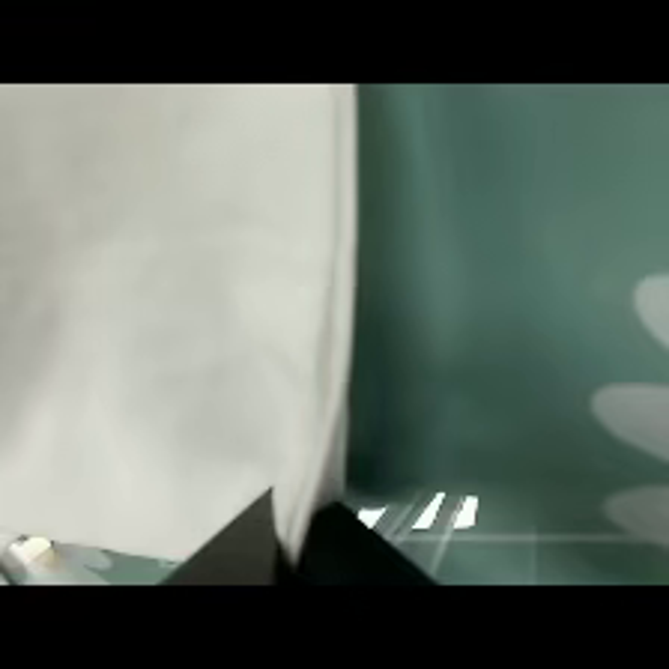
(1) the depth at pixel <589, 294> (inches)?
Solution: 4.8
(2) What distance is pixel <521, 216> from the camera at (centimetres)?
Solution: 12.1
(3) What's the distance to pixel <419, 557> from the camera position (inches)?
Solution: 7.1
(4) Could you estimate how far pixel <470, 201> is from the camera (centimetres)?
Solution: 12.5
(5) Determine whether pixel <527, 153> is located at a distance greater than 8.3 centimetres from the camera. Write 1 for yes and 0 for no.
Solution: 1
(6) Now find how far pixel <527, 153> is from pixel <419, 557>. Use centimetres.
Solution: 10.8
